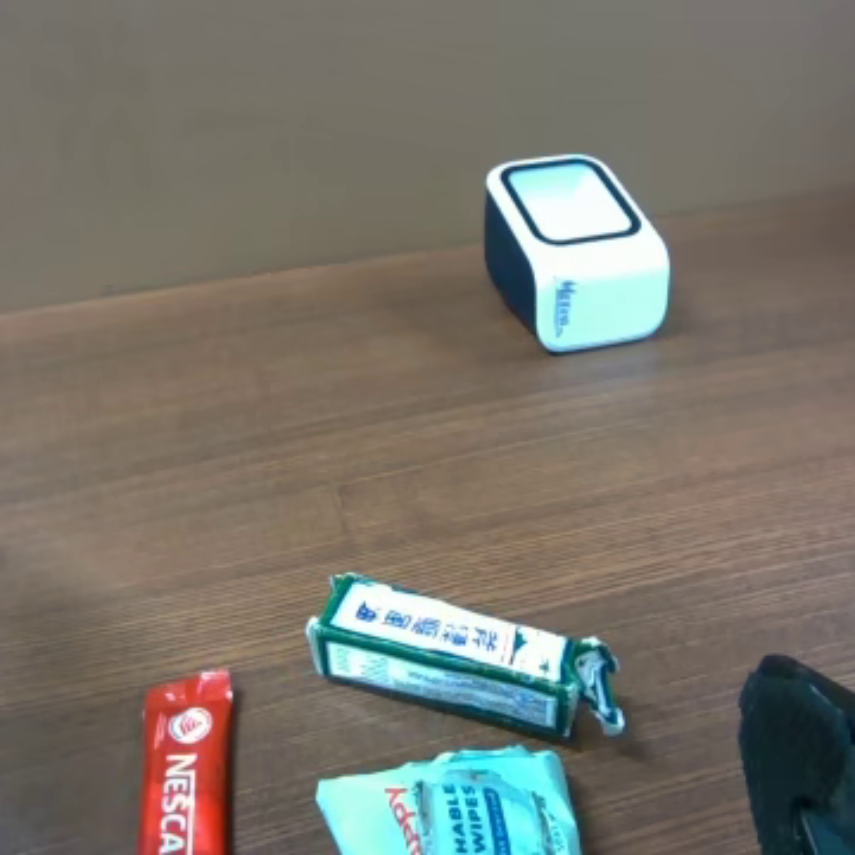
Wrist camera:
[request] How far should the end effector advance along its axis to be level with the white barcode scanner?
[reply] 15.2in or so.
